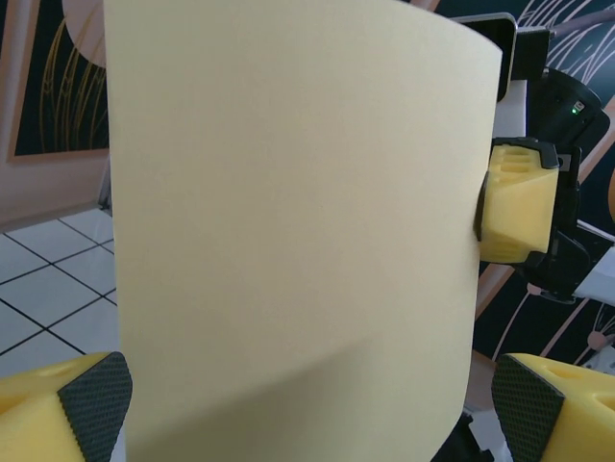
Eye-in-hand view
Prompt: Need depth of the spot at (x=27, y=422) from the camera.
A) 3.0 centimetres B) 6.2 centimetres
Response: B)

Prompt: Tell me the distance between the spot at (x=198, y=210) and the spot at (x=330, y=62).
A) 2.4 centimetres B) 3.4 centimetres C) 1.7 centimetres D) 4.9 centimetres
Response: D)

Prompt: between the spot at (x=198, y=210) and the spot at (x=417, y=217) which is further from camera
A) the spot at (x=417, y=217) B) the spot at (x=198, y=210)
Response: A)

